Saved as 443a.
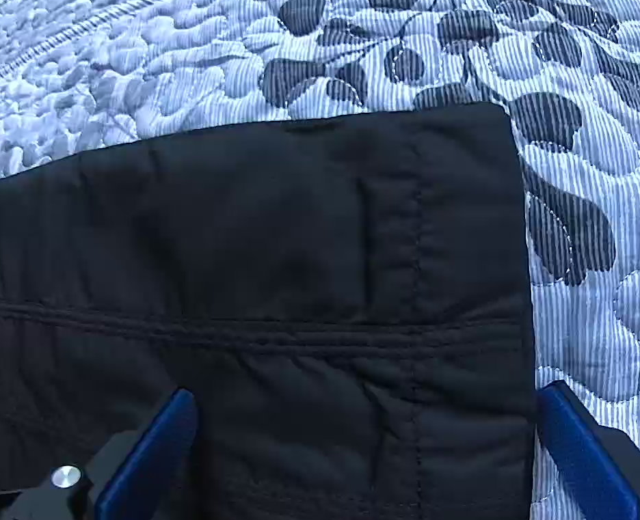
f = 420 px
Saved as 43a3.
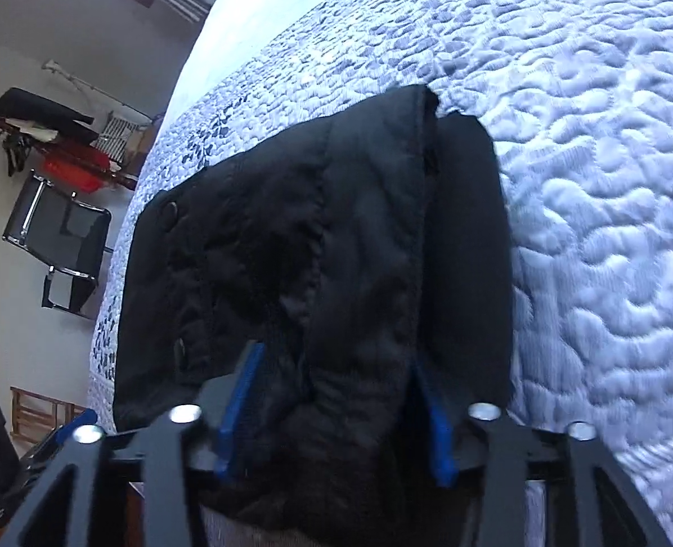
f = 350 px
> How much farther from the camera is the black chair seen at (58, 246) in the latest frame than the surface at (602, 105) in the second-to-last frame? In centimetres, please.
138.1cm
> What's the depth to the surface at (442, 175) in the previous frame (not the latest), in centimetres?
About 10.1cm
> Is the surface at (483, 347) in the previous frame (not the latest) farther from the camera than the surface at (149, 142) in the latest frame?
No
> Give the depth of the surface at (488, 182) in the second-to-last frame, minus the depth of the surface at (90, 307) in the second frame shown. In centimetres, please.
-165.2cm
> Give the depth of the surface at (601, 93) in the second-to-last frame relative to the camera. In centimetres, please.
About 10.1cm
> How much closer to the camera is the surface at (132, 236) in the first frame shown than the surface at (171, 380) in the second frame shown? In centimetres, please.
8.9cm
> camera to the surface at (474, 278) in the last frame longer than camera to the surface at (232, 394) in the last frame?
Yes
